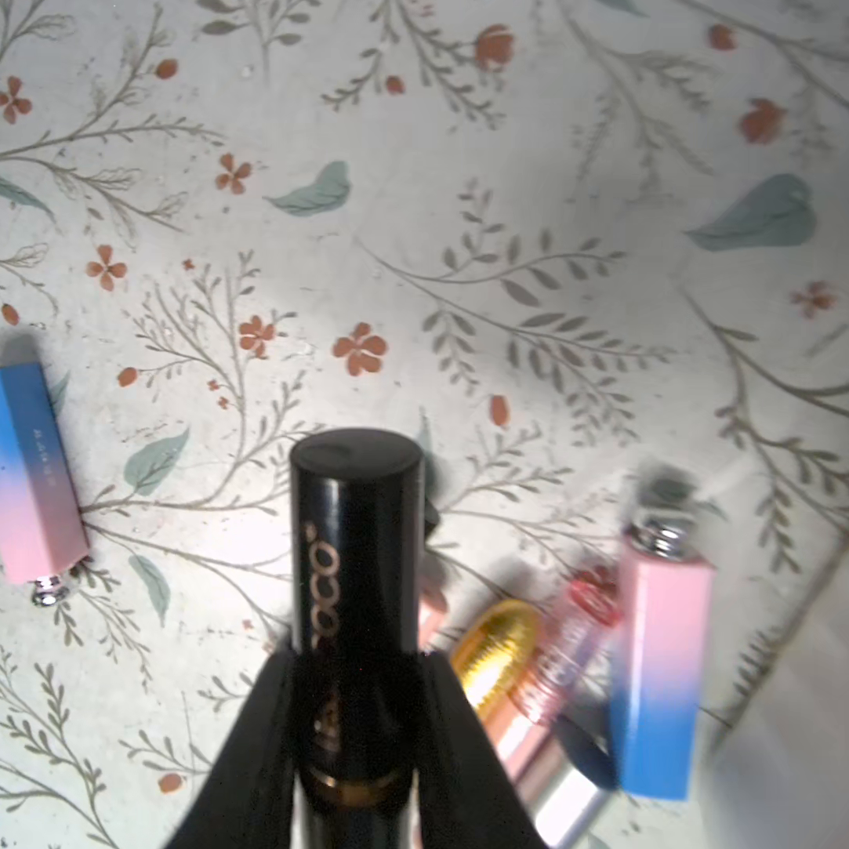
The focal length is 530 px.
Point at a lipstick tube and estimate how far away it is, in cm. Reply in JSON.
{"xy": [358, 469], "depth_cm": 7.6}
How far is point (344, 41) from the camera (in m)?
0.163
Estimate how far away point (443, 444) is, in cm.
17.3
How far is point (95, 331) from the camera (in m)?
0.186
